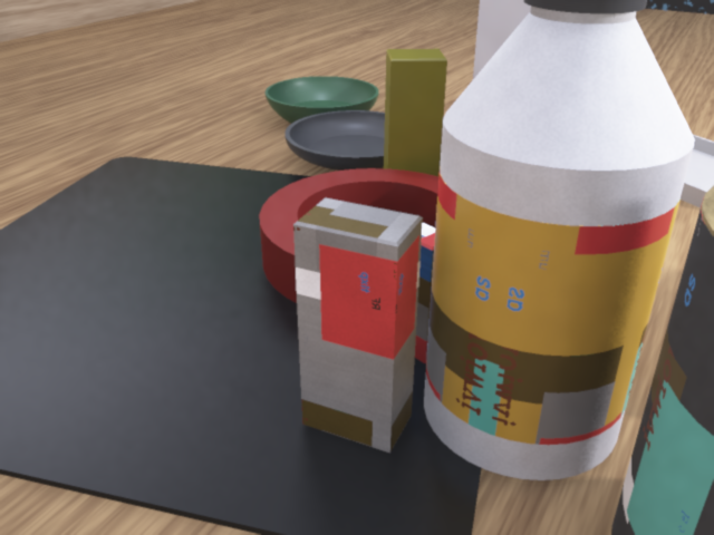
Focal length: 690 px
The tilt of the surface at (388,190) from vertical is 0°.
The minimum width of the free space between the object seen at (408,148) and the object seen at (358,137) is 1.3 cm.
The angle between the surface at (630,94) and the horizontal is 55°.
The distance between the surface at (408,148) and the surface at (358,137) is 11.4 cm.
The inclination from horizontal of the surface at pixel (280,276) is 90°.
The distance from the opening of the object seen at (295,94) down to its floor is 1.6 cm.
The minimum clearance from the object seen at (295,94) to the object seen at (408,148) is 10.7 cm.
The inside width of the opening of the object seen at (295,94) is 8.2 cm.
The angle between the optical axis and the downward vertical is 60°.
